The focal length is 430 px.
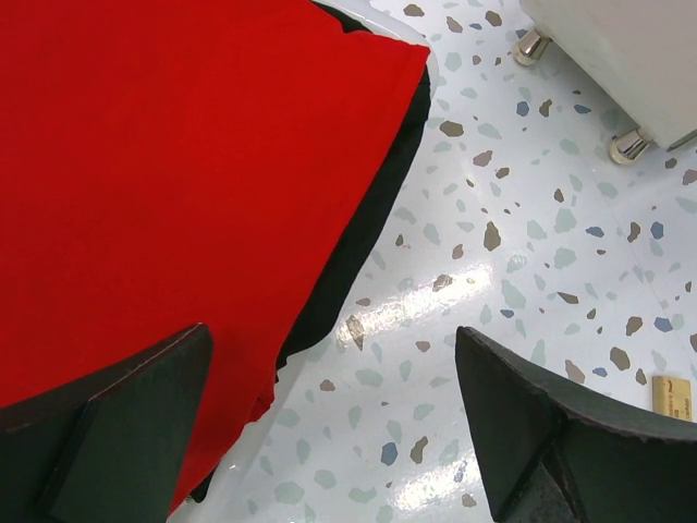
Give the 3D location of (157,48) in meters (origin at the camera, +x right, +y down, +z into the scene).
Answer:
(-0.103, -0.113, 0.219)

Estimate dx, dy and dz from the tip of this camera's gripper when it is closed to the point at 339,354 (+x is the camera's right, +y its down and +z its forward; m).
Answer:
(-0.004, 0.043, 0.172)

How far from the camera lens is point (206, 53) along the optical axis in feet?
0.73

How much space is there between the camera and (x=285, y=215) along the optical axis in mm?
193

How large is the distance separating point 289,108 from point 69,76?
10.5cm

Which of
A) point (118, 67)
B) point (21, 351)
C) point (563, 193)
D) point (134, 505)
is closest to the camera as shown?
point (134, 505)

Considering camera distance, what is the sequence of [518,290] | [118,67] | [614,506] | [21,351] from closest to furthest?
[614,506] < [21,351] < [118,67] < [518,290]

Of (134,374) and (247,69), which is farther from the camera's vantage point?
(247,69)

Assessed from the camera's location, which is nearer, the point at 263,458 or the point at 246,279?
the point at 246,279

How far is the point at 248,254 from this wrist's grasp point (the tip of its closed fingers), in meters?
0.06

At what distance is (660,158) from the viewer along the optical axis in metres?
0.38

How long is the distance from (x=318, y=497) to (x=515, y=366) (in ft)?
0.81

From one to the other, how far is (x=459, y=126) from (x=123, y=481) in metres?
0.36

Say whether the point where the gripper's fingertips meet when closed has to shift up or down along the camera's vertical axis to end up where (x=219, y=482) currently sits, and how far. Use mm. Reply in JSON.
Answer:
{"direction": "down", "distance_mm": 79}

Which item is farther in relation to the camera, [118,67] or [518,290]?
[518,290]

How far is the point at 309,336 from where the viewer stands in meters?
0.20

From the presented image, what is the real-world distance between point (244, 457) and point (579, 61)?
0.39 meters

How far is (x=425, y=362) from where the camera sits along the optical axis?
0.32 metres

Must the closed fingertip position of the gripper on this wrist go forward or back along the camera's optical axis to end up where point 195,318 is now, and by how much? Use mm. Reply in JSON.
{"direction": "forward", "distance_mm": 20}

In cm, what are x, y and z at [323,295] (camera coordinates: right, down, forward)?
(-1.5, 1.4, 19.8)

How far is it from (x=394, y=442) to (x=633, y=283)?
0.24 metres

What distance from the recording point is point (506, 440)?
100 mm

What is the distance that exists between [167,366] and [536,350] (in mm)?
294

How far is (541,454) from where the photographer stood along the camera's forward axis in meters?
0.08

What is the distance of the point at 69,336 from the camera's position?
0.16 meters

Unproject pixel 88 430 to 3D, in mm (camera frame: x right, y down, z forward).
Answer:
(-50, 31, 78)

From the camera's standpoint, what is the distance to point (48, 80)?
0.20m
